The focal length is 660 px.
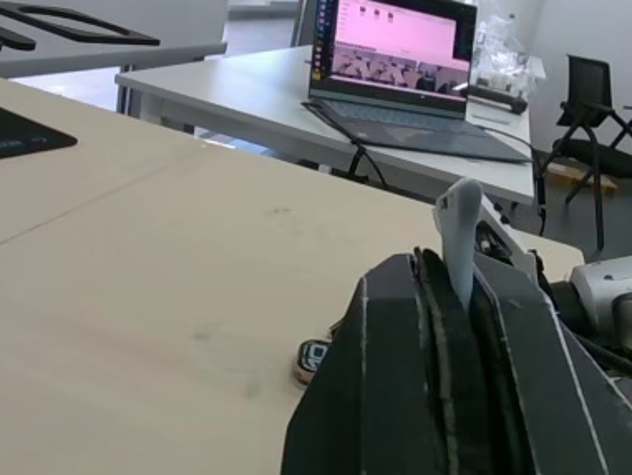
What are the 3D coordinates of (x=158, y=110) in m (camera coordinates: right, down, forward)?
(-0.272, -0.220, 1.162)

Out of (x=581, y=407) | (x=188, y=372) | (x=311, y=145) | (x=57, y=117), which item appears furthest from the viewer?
(x=311, y=145)

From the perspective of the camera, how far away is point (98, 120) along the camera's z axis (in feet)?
2.369

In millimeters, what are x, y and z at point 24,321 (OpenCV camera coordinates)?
(-152, 44, 357)

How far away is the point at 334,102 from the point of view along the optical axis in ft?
4.226

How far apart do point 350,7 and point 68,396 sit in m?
1.138

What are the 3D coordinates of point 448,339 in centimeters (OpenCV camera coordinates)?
(1.4, 1.1, 7.0)

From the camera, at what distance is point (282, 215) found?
57.5cm

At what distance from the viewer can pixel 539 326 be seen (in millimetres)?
69

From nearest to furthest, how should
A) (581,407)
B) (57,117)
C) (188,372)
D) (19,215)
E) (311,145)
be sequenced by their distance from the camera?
(581,407) → (188,372) → (19,215) → (57,117) → (311,145)

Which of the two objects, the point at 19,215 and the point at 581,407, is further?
the point at 19,215

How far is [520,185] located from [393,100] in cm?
41.6

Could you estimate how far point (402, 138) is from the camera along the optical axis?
44.52 inches

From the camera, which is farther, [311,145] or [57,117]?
[311,145]

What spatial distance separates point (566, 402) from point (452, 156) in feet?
3.577

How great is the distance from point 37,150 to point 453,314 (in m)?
0.588

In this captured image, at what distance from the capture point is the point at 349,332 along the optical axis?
7.2cm

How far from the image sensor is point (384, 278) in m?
0.080

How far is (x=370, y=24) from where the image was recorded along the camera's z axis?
4.342 ft

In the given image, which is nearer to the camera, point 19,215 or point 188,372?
point 188,372

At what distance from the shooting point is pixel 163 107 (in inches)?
44.69

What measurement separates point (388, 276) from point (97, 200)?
1.571ft

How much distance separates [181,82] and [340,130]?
306 millimetres
